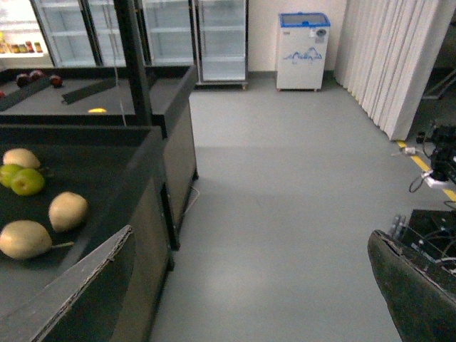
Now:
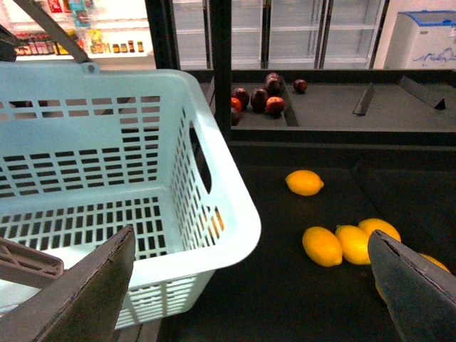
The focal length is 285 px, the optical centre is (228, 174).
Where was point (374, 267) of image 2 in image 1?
on the gripper
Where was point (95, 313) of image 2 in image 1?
on the gripper
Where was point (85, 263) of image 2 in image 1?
on the gripper
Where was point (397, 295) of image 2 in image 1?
on the gripper
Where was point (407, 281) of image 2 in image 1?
on the gripper
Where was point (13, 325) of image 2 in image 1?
on the gripper
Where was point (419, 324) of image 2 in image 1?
on the gripper
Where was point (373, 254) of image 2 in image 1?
on the gripper
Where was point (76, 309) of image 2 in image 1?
on the gripper
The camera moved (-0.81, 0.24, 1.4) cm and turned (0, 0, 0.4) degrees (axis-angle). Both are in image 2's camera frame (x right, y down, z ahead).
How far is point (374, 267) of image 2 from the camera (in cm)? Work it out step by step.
Match in image 1: it moves with the camera, so can't triangulate
Estimated depth ≈ 9.7 cm
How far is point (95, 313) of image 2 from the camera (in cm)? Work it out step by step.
Match in image 1: it moves with the camera, so can't triangulate
Estimated depth ≈ 7.5 cm
